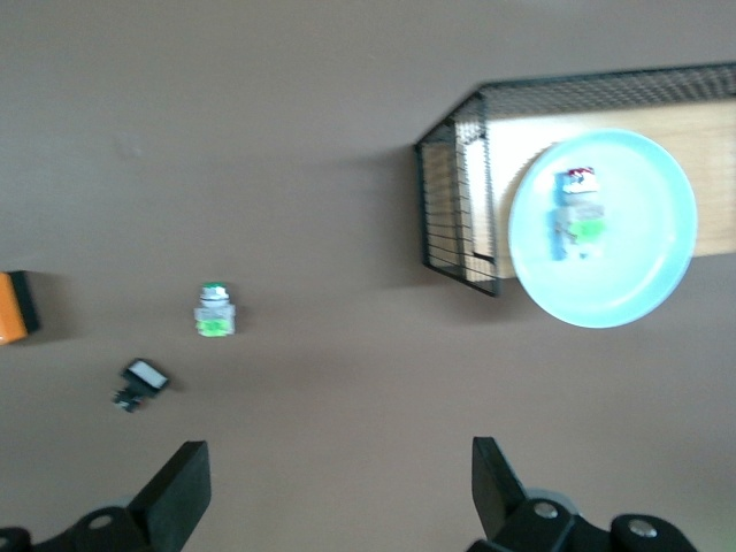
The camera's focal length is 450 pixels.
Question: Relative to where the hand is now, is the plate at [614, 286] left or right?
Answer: right

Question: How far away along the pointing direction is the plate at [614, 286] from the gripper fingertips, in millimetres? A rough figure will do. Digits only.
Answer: 280

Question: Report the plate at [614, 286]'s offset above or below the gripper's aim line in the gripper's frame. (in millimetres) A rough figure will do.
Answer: up by 32

